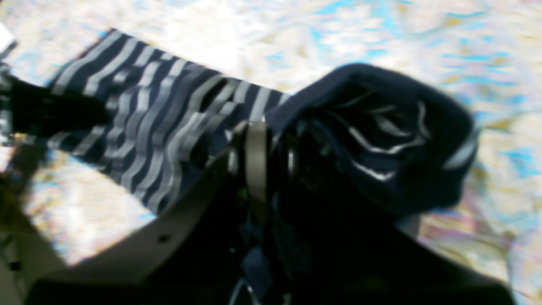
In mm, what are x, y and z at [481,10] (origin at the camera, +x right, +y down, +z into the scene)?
(214, -145, 241)

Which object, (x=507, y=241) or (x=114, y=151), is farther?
(x=114, y=151)

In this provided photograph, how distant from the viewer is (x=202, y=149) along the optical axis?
0.264 metres

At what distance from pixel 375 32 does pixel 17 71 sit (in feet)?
1.865

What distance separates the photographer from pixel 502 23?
0.768 feet

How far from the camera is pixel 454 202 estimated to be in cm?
20.6

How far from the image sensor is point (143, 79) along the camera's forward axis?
325 millimetres

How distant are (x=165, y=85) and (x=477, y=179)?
351 millimetres

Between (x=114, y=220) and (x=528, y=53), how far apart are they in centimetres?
47.5

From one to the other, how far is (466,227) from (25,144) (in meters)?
0.570

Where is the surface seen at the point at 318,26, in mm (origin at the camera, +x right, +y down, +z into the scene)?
(56, -147, 281)

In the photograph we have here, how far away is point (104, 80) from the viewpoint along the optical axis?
0.340m

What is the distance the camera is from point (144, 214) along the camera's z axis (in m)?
0.283

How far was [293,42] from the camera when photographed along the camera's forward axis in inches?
11.20

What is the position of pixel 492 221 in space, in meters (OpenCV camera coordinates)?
(0.186, 0.058, 0.199)

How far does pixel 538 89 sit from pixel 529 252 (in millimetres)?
143

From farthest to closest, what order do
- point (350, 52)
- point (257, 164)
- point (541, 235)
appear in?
point (350, 52) > point (541, 235) > point (257, 164)

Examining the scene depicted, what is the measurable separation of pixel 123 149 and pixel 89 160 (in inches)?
2.07

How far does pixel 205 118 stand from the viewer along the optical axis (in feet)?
0.898

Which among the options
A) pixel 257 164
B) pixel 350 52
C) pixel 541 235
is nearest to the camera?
pixel 257 164

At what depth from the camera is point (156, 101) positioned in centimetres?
30.6

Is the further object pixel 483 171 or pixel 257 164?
pixel 483 171
